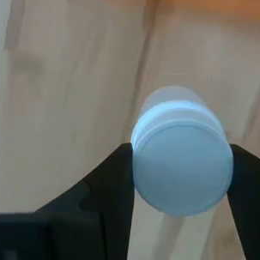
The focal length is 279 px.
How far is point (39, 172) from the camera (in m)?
0.259
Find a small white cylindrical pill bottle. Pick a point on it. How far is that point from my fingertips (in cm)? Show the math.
Where the fingertips would meet: at (180, 156), depth: about 11.0 cm
Small white cylindrical pill bottle: at (181, 160), depth: about 9.5 cm
Forward = object depth - fingertip depth = 9.5 - 11.0 = -1.5 cm
Right of the fingertips: about -0.1 cm
Down from the fingertips: about -0.1 cm
Straight-line distance = sqrt(forward^2 + right^2 + down^2) = sqrt((-1.5)^2 + (-0.1)^2 + (-0.1)^2) = 1.5 cm
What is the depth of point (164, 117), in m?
0.099
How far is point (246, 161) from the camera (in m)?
0.088
